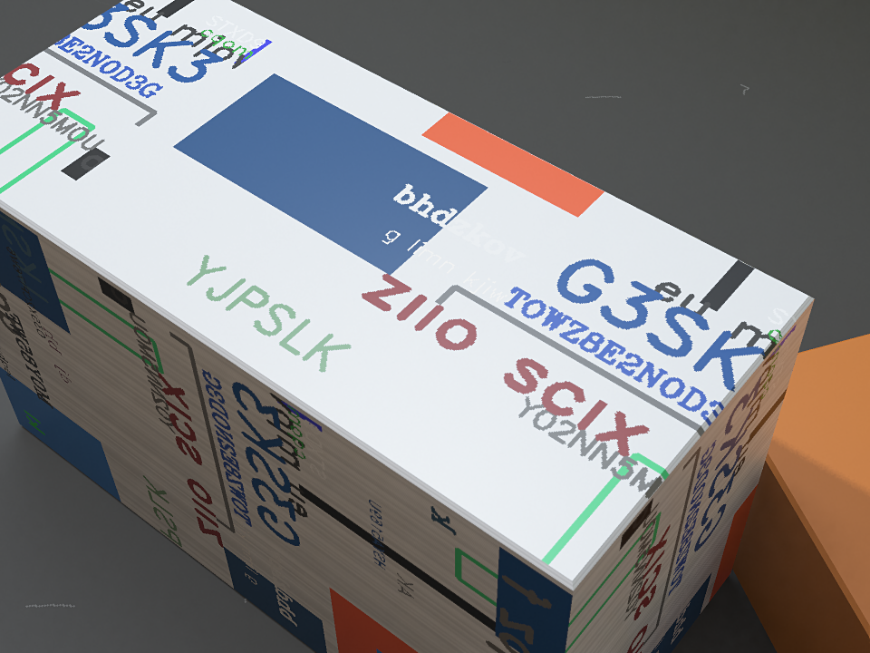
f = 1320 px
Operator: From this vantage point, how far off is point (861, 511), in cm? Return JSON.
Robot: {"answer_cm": 24.0}
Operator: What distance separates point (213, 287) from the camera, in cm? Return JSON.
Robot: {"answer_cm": 21.5}
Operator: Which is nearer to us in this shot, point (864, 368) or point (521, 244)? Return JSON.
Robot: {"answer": "point (521, 244)"}
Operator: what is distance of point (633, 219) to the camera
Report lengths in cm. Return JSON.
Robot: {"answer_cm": 22.4}
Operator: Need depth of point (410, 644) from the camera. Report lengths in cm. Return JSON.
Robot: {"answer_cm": 23.0}
